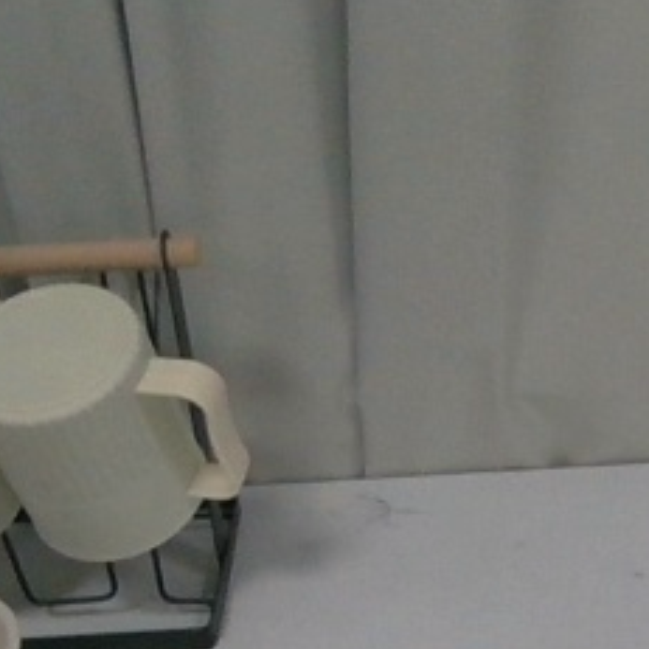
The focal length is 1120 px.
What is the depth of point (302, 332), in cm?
58.1
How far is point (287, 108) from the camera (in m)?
0.508
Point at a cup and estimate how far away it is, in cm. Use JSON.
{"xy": [82, 414], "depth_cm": 41.7}
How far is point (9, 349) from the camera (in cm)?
43.2
